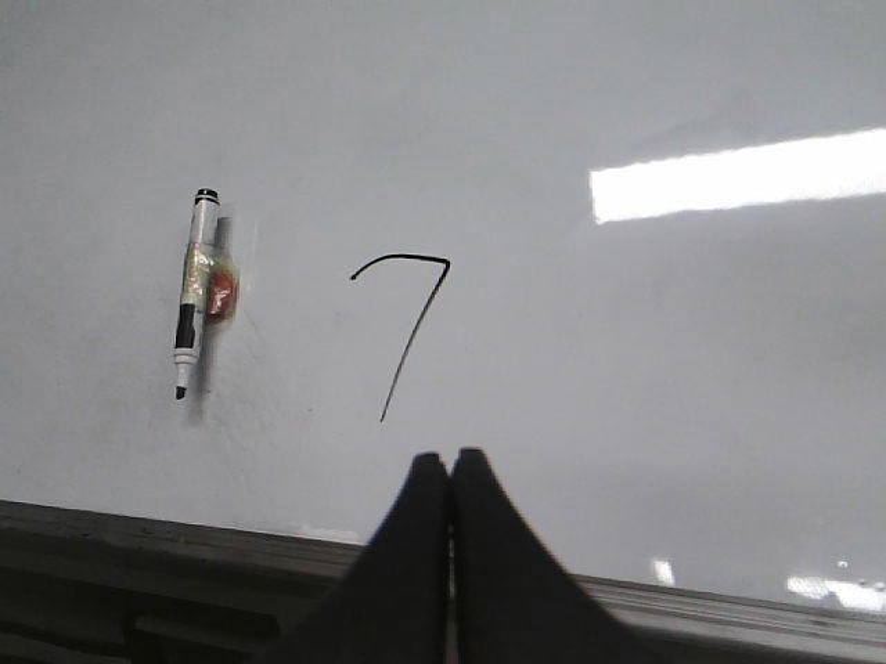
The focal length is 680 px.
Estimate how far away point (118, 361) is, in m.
0.465
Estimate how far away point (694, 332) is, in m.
0.319
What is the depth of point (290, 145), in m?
0.461
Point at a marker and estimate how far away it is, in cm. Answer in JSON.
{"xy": [201, 242], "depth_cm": 43.0}
